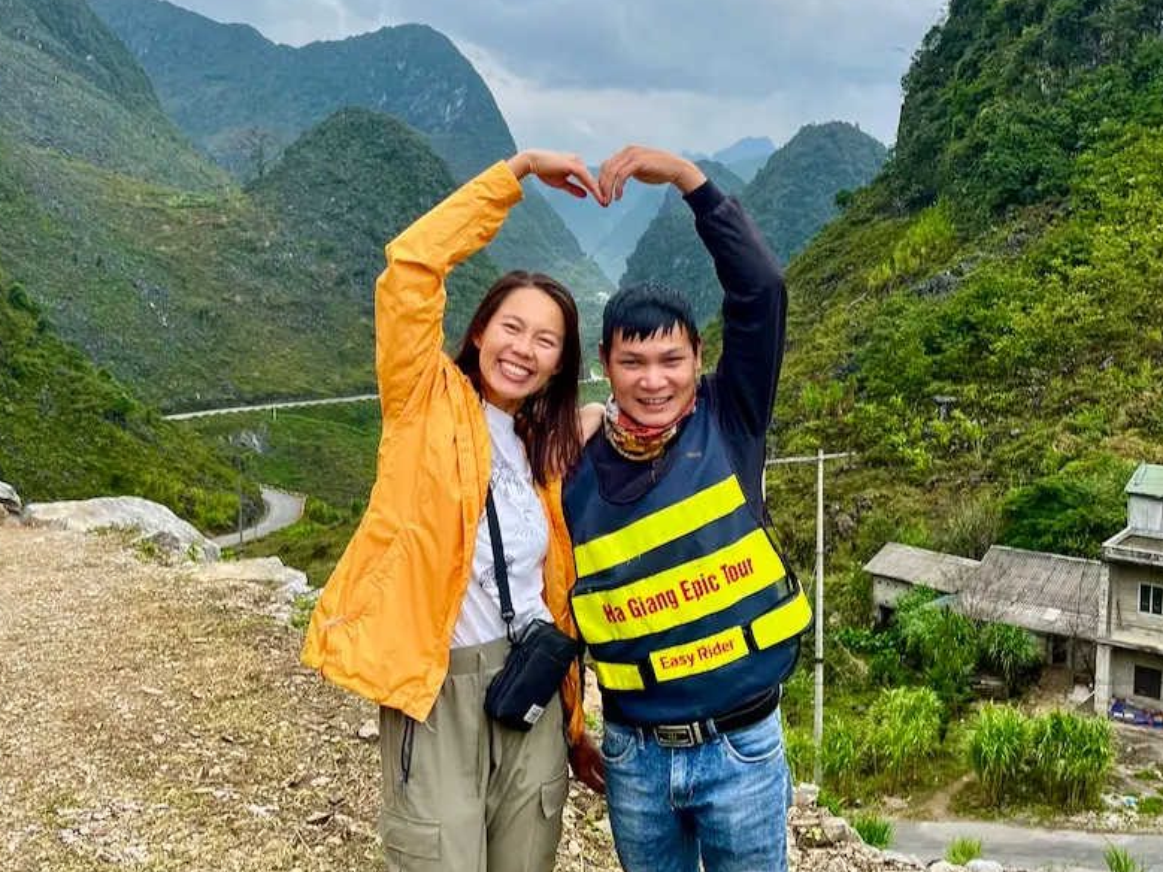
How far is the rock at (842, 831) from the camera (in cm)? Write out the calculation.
Edges: (822, 831), (856, 831)
True size ≈ 15.5 cm
Apparent size = 856 - 822 = 34 px
Focal length ≈ 1000 px
Depth = focal length * true size / apparent size = 1000 * 15.5 / 34 = 455.9 cm
